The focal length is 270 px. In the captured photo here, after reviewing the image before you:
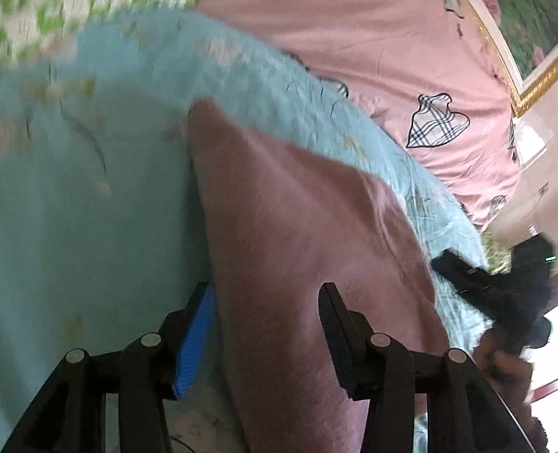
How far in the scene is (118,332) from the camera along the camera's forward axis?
0.439 ft

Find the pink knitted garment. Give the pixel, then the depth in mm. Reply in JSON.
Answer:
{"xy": [307, 240], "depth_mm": 187}

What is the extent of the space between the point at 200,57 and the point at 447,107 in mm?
589

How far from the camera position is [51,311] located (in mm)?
111

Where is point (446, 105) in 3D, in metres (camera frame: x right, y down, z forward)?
(0.426, -0.297, 0.534)

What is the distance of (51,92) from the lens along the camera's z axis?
165 mm

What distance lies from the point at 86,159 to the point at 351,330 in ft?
0.70

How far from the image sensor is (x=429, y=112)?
1.808 ft

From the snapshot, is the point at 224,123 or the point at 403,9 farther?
the point at 403,9

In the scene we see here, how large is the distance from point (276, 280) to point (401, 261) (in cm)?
17.3

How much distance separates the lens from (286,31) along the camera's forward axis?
1.303 ft

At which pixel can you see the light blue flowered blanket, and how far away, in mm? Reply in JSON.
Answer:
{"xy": [35, 205], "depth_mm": 129}

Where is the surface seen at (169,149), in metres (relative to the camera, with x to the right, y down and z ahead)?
(-0.096, -0.067, 0.217)

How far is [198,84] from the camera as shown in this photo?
27.1cm

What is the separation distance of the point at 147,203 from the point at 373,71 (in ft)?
1.56

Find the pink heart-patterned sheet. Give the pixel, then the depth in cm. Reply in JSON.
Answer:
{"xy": [361, 17], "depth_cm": 37.2}

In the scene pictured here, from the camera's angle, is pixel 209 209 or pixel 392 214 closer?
pixel 209 209

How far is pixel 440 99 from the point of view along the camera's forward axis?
1.695ft

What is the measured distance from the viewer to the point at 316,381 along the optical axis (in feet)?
0.42

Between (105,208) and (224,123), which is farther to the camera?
(224,123)
